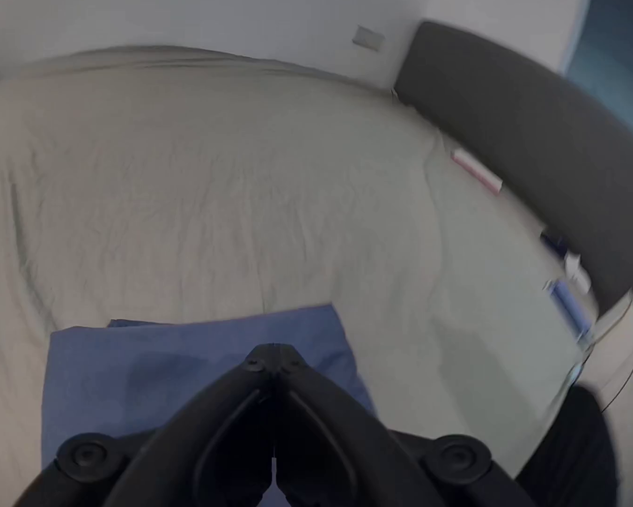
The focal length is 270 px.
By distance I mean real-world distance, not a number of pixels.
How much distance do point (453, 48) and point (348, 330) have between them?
1.357 metres

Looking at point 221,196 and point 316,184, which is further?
point 316,184

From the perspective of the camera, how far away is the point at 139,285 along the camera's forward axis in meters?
0.210

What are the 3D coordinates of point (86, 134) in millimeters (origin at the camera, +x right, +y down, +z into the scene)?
(-401, -206, 315)

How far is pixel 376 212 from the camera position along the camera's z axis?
0.407m

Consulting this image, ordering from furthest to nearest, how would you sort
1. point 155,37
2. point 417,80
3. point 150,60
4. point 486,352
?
point 417,80, point 155,37, point 150,60, point 486,352

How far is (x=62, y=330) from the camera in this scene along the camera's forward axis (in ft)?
0.497

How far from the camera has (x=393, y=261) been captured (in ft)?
1.137

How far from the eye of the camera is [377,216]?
0.401 meters

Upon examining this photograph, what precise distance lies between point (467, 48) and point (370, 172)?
1.016 metres

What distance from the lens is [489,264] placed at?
42.9 centimetres

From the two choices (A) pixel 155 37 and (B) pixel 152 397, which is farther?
(A) pixel 155 37

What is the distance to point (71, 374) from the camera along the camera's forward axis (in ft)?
0.423

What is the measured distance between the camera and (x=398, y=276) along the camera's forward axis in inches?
13.04

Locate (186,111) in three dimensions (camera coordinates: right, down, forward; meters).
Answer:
(-0.267, -0.299, 0.457)

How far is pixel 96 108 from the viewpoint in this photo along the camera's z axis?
37.7 cm

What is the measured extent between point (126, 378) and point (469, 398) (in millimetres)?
335

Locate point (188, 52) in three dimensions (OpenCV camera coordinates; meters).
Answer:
(-0.506, -0.838, 0.803)

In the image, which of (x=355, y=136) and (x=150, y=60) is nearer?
(x=355, y=136)

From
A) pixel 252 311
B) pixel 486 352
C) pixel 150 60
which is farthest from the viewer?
pixel 150 60

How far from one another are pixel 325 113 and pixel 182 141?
1.387 feet

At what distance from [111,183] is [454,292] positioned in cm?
49.2

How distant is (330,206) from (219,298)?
21.2cm
